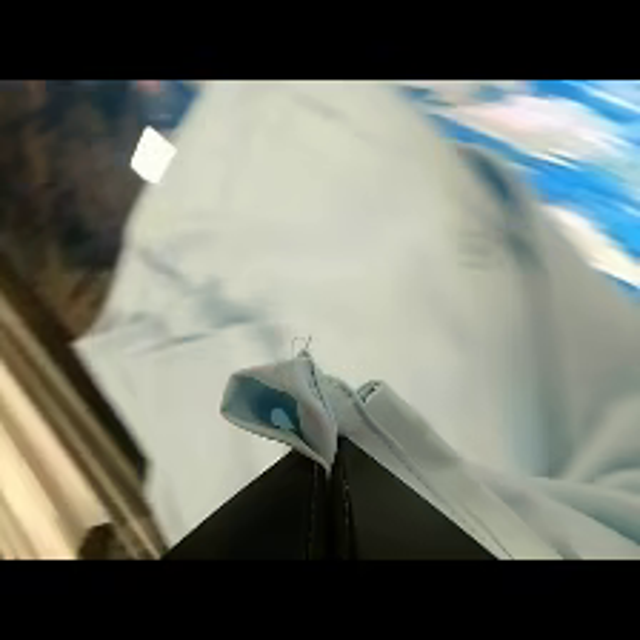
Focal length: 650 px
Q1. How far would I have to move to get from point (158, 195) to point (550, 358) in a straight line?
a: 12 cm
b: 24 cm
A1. b

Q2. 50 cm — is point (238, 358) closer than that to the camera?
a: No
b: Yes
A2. b

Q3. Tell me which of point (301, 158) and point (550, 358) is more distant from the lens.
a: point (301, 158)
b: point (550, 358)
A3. a

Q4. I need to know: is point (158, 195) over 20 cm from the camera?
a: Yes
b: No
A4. a

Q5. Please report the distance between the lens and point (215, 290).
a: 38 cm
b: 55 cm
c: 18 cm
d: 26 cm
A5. a

